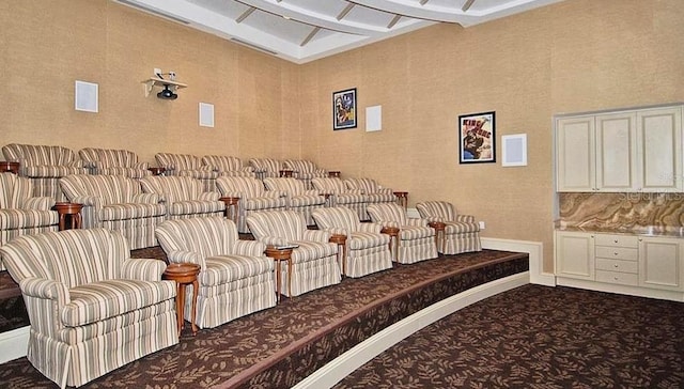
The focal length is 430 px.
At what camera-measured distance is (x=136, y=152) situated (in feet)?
22.8

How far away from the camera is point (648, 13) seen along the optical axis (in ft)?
18.4

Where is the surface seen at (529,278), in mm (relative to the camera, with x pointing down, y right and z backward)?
(1271, 2841, -6465)

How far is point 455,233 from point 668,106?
126 inches

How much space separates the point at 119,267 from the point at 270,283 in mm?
1269

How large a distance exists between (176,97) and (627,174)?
7.03 metres

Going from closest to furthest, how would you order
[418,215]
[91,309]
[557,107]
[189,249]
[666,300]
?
1. [91,309]
2. [189,249]
3. [666,300]
4. [557,107]
5. [418,215]

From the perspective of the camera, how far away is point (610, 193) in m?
6.14

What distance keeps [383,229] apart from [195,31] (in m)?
5.12

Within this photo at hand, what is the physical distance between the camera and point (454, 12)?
6.69 m

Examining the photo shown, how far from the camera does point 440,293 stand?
4.88 meters

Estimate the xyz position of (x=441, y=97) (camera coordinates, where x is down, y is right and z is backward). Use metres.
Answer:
(-1.71, 1.76, -7.54)

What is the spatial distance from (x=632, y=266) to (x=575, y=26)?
3.44 m

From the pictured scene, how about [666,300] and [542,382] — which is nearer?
[542,382]

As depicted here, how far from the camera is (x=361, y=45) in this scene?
860cm

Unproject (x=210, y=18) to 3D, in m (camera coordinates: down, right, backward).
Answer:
(-3.08, -2.31, -7.48)

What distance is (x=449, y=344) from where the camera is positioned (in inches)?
157

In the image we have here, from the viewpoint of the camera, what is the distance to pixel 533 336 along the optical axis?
163 inches

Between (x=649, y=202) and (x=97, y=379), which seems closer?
(x=97, y=379)

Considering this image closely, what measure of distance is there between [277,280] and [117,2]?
537 centimetres

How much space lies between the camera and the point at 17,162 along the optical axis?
5.08 m

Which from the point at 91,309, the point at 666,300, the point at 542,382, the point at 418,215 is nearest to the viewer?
the point at 91,309

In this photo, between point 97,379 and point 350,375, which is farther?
point 350,375
